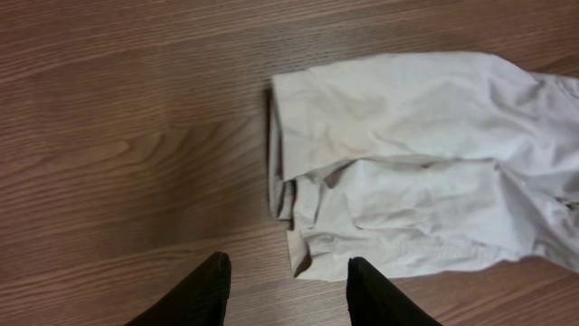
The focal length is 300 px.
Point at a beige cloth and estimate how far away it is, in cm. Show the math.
Position in the image: (425, 139)
Edge pixels: (421, 53), (429, 274)
Span in the image = √((429 - 421)² + (274 - 53)²) = 221 px
Real span ≈ 26.3 cm
Distance = focal length · real span / span in the image = 300 · 26.3 / 221 = 35.7 cm
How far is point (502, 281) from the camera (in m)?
0.38
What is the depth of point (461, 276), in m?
0.37
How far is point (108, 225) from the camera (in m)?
0.32
